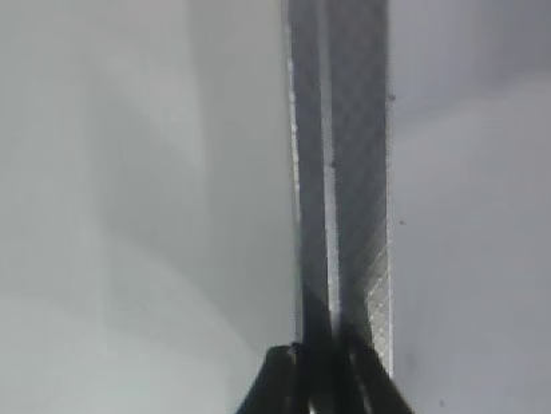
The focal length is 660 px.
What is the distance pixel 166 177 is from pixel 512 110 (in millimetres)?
69

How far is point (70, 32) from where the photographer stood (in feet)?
0.421

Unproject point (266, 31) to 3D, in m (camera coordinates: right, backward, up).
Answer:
(-0.002, -0.125, 0.033)

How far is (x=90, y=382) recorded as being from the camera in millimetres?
148

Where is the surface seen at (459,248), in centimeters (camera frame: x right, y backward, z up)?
(3.6, -12.8, -0.8)

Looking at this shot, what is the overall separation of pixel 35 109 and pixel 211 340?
0.060m

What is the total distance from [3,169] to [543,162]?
0.350ft

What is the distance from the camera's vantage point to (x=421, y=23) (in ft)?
0.389

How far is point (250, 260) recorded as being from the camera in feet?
0.463

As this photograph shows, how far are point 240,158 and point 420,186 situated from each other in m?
0.037

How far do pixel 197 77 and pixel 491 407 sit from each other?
93mm

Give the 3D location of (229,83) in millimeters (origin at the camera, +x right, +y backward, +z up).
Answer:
(-9, -130, 24)

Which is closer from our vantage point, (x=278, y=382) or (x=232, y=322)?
(x=278, y=382)

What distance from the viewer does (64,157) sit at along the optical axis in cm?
13.5

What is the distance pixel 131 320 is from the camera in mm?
144

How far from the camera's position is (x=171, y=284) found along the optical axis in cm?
14.2

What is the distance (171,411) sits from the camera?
151 millimetres

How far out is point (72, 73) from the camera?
13.0 cm

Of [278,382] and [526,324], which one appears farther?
[526,324]

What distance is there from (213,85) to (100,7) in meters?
0.025
